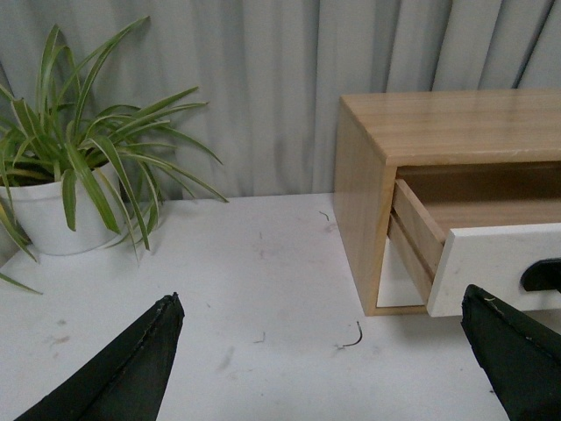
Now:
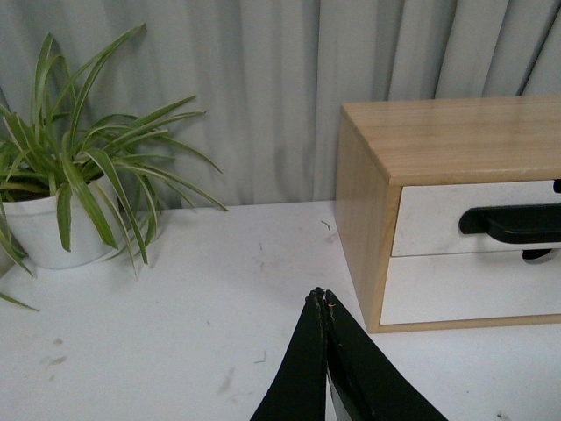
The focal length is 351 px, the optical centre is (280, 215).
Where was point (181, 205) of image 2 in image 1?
[183, 196]
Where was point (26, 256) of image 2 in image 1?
[30, 243]
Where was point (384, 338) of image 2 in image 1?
[380, 320]
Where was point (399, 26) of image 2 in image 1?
[397, 20]
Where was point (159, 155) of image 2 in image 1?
[161, 144]
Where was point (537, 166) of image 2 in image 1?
[528, 148]
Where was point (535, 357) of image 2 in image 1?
hidden
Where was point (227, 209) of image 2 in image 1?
[227, 200]
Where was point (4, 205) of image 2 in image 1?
[10, 190]
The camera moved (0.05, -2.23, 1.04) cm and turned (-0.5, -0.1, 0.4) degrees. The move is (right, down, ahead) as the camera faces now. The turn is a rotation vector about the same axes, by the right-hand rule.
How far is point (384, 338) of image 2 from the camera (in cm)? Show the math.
Same point in image 1: (380, 320)
Lens distortion: small
Corrected for the turn = (380, 320) rotated by (0.5, 0.1, -0.4) degrees = (381, 316)
Disparity in y = 316 - 338 = -22 px
Pixels from centre = 316 - 215 = 101 px
Depth = (focal length * move down - pixels from centre * move ahead) / disparity = (351 * (-2.23) - 101 * 1.04) / (-22) = (-782.73 - 105.04) / (-22) = -887.77 / (-22) = 40.4 cm
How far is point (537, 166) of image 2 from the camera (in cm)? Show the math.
Same point in image 1: (528, 148)
Lens distortion: small
Corrected for the turn = (528, 148) rotated by (0.5, 0.1, -0.4) degrees = (529, 143)
Disparity in y = 143 - 166 = -23 px
Pixels from centre = 143 - 215 = -72 px
Depth = (focal length * move down - pixels from centre * move ahead) / disparity = (351 * (-2.23) - (-72) * 1.04) / (-23) = (-782.73 - (-74.88)) / (-23) = -707.85 / (-23) = 30.8 cm
